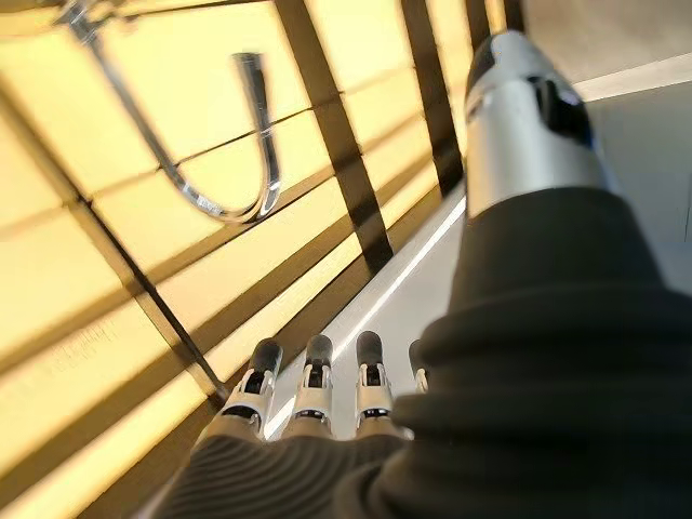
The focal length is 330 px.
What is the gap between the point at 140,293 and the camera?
52.0 cm
